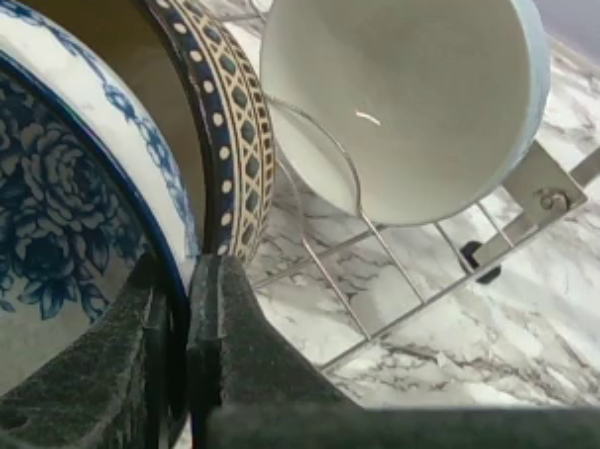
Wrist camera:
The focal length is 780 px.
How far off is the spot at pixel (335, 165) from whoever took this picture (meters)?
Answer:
0.334 m.
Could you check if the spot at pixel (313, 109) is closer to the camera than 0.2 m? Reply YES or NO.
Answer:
NO.
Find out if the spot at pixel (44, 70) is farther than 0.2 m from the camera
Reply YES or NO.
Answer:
NO.
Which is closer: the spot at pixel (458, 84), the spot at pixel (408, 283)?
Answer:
The spot at pixel (458, 84).
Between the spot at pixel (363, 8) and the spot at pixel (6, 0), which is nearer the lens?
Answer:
The spot at pixel (6, 0).
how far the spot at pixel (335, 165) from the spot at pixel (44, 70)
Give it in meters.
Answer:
0.226 m.
